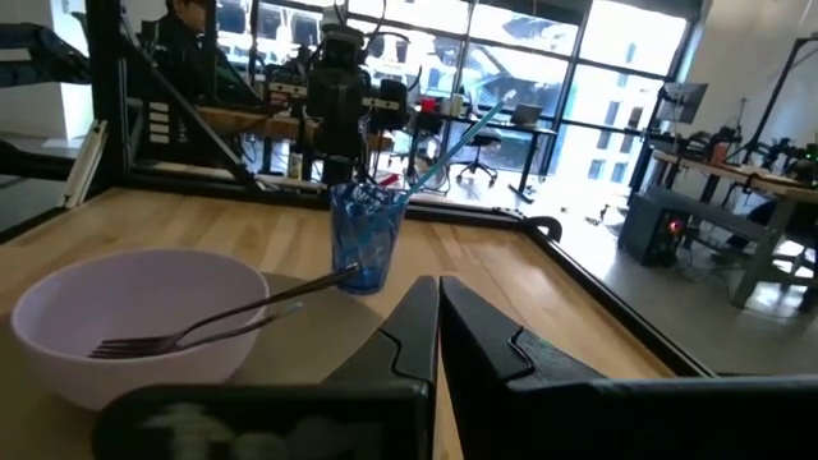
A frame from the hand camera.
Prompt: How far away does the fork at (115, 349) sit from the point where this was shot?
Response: Looks like 0.287 m.

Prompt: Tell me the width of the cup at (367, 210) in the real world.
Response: The cup at (367, 210): about 0.071 m.

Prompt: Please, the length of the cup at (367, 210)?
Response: Best guess, 0.128 m.

